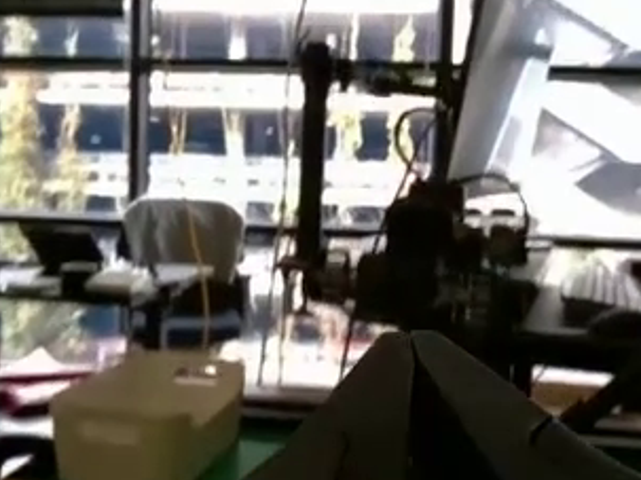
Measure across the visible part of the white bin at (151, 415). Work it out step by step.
Actual size ≈ 19.4 cm
Edge pixels: (53, 420), (240, 420)
Size in the image = 240 − 53 = 187 px
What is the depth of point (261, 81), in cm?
345.3
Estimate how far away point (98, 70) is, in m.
3.455
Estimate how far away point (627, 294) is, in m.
1.255
